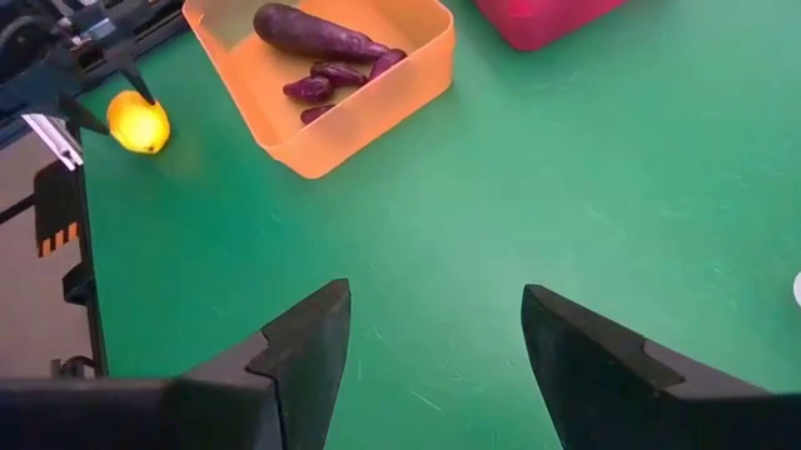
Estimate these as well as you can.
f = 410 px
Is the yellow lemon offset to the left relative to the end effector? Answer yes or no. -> yes
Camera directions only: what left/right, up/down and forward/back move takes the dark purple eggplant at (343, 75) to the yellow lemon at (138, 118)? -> left: 21.4 cm, down: 3.5 cm, forward: 2.1 cm
